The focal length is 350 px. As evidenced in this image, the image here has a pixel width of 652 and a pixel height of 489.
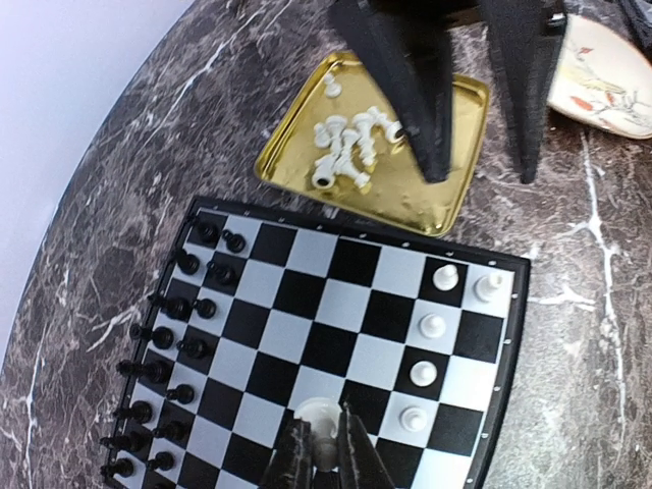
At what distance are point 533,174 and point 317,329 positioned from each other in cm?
17.0

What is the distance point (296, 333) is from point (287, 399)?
46 millimetres

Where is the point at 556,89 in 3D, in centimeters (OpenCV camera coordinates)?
(23.6, -15.4, 26.4)

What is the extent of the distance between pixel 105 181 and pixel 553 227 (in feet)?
1.53

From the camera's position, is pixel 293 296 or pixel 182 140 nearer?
pixel 293 296

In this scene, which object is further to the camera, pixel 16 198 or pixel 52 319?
pixel 16 198

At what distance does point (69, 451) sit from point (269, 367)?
25.6 cm

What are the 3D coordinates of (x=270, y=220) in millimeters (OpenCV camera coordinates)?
(-37, -20, 272)

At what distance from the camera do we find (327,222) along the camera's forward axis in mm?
261

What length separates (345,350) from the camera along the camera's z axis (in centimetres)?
22.4

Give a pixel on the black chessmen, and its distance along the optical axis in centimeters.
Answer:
(164, 335), 25.0 centimeters

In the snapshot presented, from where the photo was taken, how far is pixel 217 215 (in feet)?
0.94

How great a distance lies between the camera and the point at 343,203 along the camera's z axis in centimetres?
28.1

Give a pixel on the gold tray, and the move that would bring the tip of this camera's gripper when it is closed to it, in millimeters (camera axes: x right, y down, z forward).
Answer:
[448, 204], offset (100, -86, 167)

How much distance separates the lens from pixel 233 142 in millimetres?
335

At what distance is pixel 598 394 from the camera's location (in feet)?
0.59

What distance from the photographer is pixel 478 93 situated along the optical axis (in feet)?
0.94

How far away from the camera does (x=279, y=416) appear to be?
0.22 m

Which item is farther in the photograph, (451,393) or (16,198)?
(16,198)
